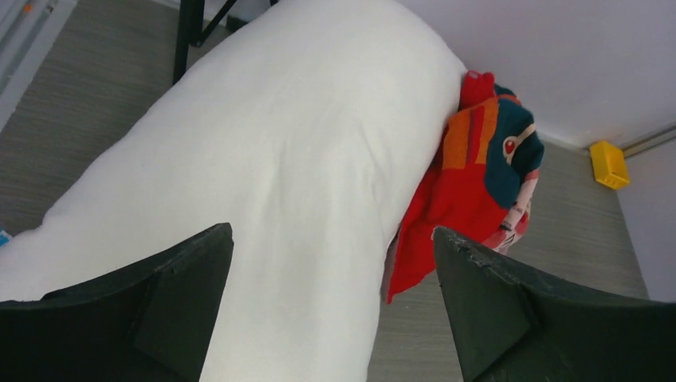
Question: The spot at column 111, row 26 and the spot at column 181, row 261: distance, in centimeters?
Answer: Around 52.5 centimeters, point to point.

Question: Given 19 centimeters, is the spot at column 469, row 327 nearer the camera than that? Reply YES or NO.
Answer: YES

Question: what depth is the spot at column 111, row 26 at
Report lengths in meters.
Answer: Close to 0.474 meters.

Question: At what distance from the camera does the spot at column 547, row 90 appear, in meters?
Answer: I'd estimate 0.669 meters.

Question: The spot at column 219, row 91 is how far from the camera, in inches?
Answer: 11.7 inches from the camera.

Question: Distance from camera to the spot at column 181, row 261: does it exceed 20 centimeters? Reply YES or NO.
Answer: NO

